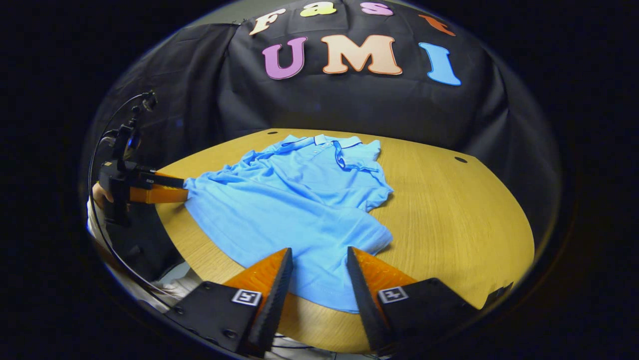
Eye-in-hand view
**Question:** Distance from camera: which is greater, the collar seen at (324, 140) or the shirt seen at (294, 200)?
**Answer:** collar

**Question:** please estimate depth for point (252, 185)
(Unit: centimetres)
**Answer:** 26.2

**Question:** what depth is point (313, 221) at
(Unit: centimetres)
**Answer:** 20.1

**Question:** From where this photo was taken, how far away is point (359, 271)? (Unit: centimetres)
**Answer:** 9.8

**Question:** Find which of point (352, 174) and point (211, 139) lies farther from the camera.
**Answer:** point (211, 139)

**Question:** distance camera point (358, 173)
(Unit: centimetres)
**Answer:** 33.0

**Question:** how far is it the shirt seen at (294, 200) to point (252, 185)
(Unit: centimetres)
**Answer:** 9.0

